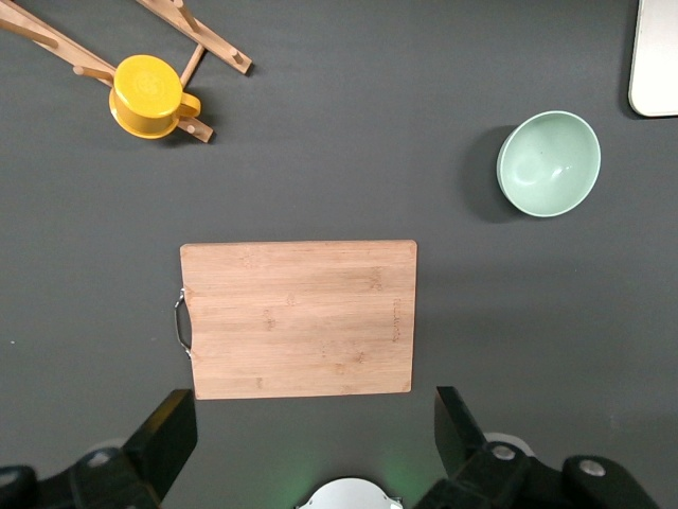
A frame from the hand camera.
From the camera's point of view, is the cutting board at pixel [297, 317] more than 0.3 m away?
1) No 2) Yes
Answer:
2
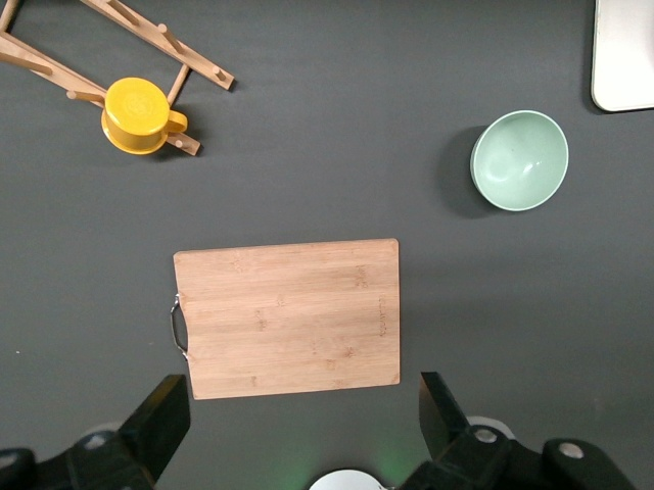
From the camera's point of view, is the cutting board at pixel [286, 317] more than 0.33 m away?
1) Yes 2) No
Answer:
1
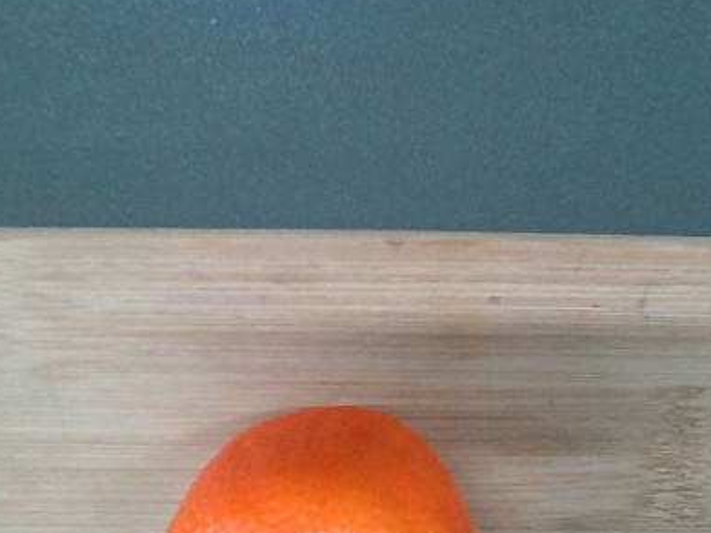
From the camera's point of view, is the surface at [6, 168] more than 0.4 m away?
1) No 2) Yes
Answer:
1
